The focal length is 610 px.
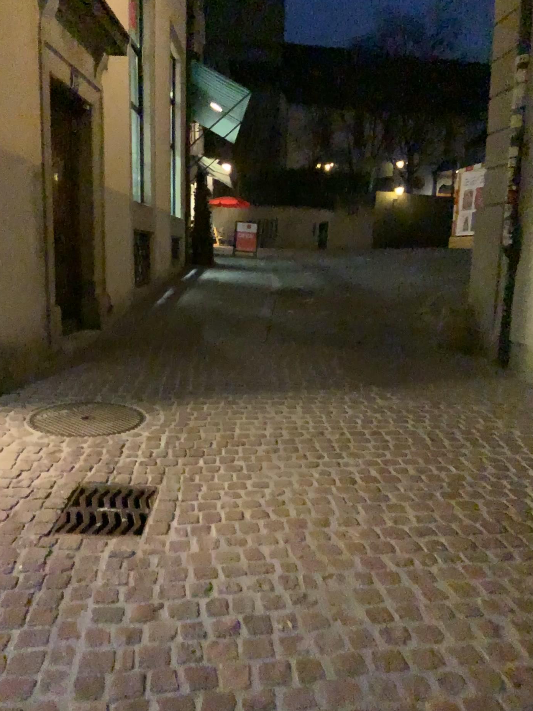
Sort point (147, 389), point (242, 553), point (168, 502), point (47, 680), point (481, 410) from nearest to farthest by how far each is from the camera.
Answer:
point (47, 680) → point (242, 553) → point (168, 502) → point (481, 410) → point (147, 389)

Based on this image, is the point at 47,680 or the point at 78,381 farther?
the point at 78,381

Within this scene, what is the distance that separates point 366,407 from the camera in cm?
417

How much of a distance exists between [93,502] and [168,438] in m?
0.84

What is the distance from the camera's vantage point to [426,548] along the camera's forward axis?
7.98 ft

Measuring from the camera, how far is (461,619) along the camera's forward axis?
2001 millimetres

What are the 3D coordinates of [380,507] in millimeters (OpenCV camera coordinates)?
(517, 690, 2770)

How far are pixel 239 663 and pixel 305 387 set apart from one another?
9.44 feet

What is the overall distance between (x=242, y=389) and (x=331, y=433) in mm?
972

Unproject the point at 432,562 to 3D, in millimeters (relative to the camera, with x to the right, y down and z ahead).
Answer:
(631, 788, 2331)

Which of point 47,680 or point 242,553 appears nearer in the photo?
point 47,680

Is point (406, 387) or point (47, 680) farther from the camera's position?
point (406, 387)

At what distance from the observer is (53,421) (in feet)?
12.4

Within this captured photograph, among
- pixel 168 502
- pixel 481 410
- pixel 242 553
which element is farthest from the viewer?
pixel 481 410

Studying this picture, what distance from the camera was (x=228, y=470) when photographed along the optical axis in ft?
10.5

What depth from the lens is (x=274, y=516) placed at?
106 inches

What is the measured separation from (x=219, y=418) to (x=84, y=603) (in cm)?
194

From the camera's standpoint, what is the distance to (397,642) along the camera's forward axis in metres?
1.88

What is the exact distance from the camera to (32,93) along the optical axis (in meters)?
4.38

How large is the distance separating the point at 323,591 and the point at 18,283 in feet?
11.0

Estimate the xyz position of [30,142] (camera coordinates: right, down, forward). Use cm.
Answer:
(-171, -154, 439)

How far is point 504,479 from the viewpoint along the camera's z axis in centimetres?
308

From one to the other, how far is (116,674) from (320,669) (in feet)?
1.91
